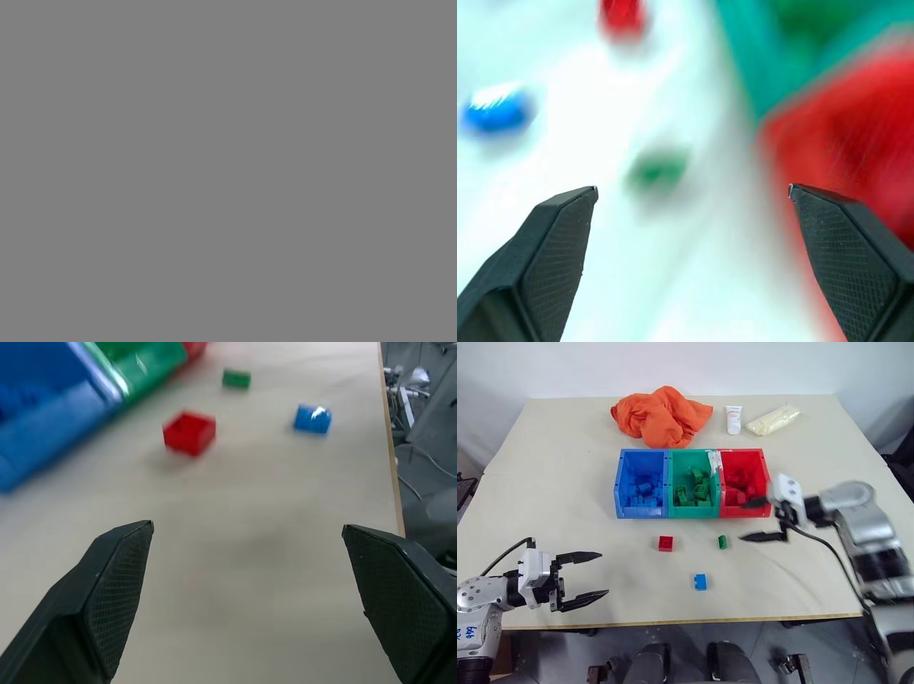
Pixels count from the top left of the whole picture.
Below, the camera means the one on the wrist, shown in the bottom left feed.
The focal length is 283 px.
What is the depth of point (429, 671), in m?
0.061
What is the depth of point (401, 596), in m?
0.069
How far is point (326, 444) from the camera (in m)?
0.242
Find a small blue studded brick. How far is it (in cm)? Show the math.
Position in the image: (312, 419)
Edges: (295, 416), (331, 421)
Span in pixels = sqrt((331 - 295)^2 + (421 - 416)^2) = 36 px
Real span: about 3.1 cm
Depth = focal length * real span / span in pixels = 283 * 3.1 / 36 = 24.4 cm
